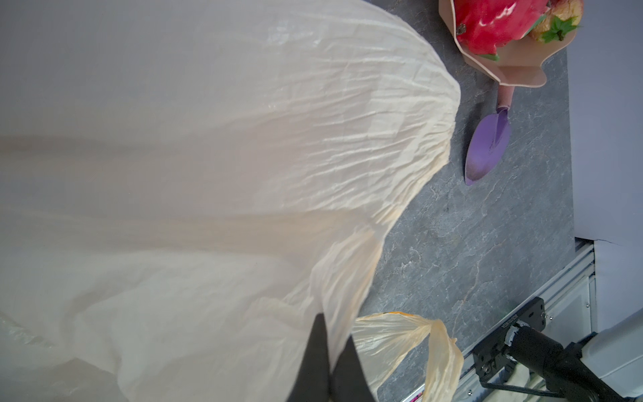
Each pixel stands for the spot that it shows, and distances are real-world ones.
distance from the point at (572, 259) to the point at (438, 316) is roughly 40.1 cm
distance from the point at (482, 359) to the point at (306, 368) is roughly 49.5 cm
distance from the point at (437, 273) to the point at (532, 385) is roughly 33.4 cm
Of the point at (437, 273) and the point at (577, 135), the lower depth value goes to the point at (437, 273).
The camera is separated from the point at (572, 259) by 50.3 cm.
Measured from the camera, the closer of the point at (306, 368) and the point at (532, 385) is the point at (306, 368).
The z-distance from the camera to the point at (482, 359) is 40.2 cm.
